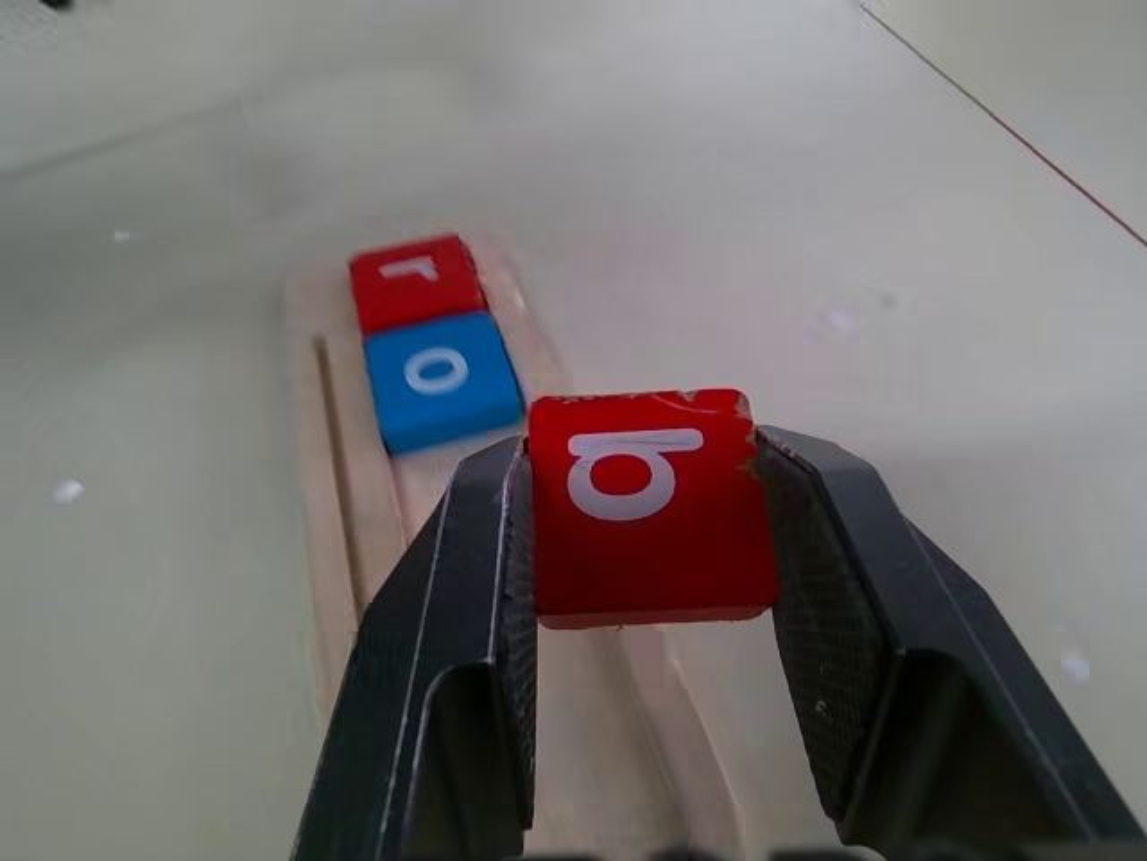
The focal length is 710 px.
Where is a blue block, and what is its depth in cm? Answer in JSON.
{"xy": [443, 384], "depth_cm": 16.2}
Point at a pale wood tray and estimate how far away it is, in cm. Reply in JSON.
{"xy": [631, 775], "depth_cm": 11.7}
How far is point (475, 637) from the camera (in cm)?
6.1
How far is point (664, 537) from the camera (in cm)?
9.0
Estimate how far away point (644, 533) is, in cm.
9.0
